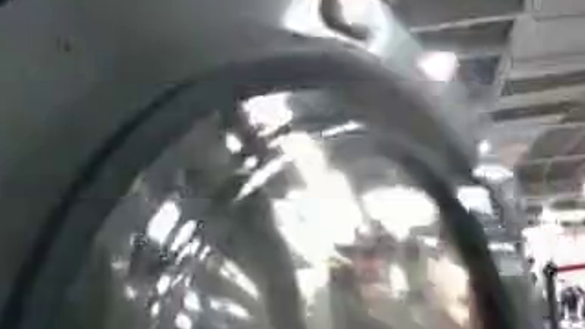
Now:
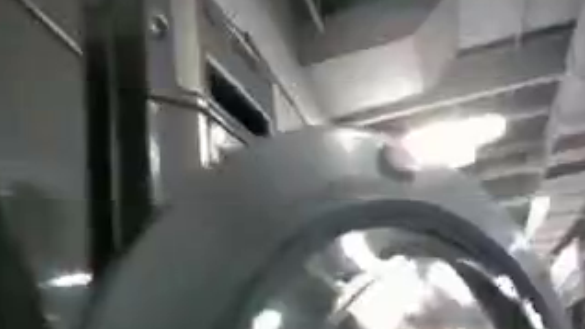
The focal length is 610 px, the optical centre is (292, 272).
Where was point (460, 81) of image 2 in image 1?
[417, 11]
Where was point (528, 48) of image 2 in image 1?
out of view
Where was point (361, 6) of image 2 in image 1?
out of view
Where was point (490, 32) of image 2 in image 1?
out of view
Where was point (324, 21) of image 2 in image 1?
out of view
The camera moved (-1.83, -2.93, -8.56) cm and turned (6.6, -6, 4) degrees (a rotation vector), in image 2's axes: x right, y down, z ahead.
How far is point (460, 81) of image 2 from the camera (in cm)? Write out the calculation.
In image 1: (417, 11)
Lens distortion: small
With the camera's turn undone = (417, 11) rotated by (-6.6, 6, -4) degrees = (462, 75)
Disparity in y = 75 - 81 = -6 px, too small to triangulate
Depth ~ 568.2 cm
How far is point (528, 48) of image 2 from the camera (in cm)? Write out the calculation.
In image 1: out of view, so can't triangulate
Depth ~ 548.4 cm
